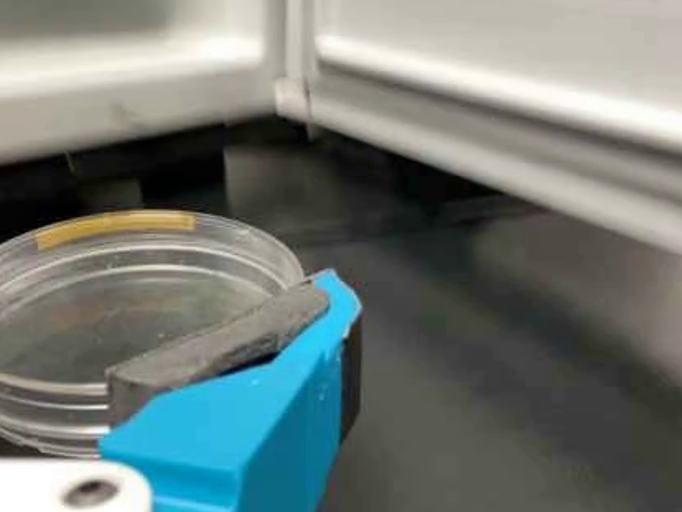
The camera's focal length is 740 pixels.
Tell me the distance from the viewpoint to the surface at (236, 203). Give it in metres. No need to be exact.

0.41

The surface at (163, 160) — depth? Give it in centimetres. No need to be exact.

41

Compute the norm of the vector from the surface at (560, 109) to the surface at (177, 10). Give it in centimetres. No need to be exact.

31

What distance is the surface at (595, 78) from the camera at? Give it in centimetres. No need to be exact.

29

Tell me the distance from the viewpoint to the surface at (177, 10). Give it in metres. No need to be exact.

0.50

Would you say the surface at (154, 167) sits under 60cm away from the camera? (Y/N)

Y.

